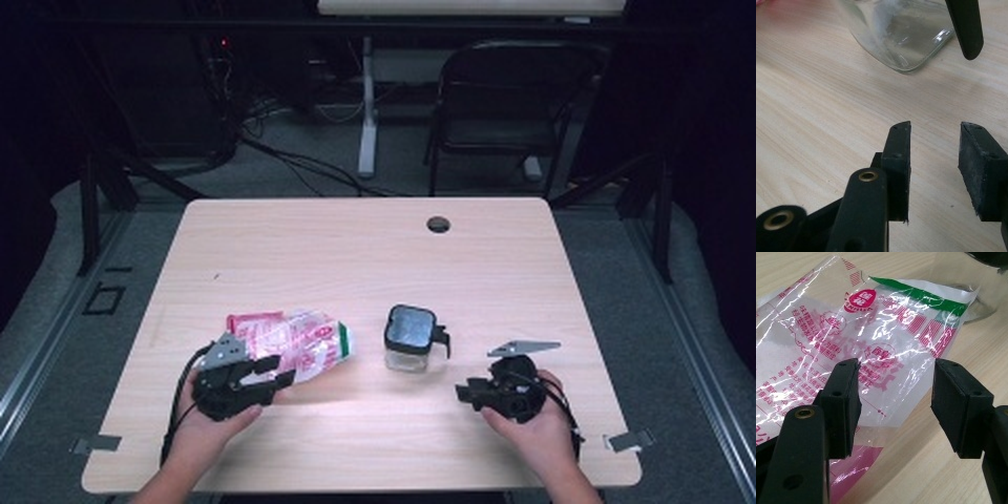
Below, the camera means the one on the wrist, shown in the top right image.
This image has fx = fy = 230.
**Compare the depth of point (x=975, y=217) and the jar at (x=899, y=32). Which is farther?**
jar at (x=899, y=32)

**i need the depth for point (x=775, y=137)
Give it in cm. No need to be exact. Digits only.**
20

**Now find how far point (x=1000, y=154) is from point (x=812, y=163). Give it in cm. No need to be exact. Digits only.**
14

